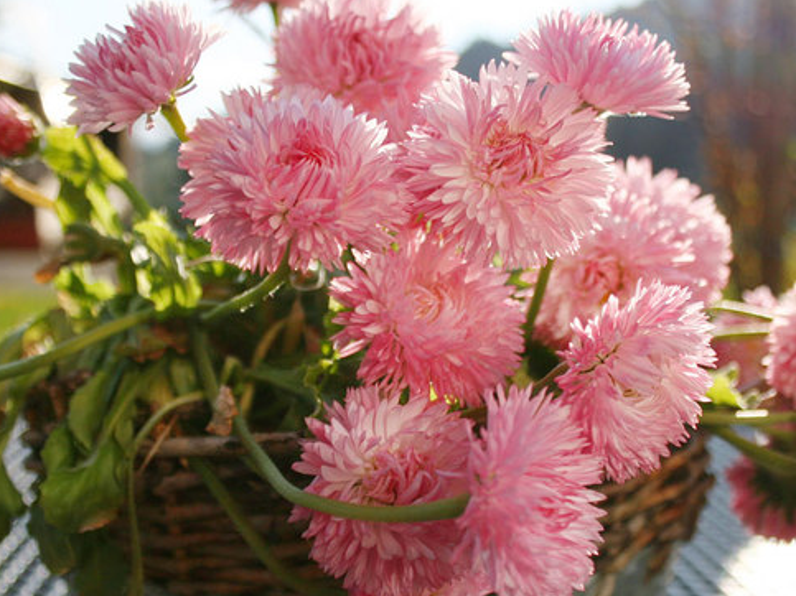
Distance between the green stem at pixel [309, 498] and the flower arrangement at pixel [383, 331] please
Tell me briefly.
Estimated: 2.0 in.
